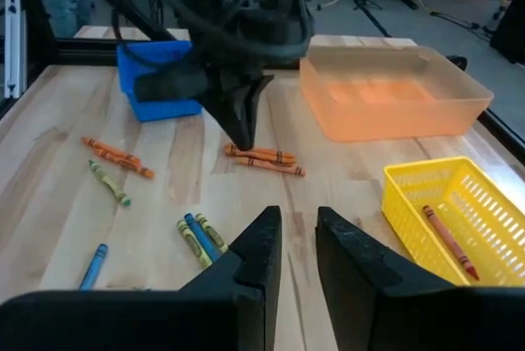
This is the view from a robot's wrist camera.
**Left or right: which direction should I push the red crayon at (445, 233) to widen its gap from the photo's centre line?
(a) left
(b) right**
b

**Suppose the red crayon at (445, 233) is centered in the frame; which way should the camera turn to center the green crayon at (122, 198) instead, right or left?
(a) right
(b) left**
b

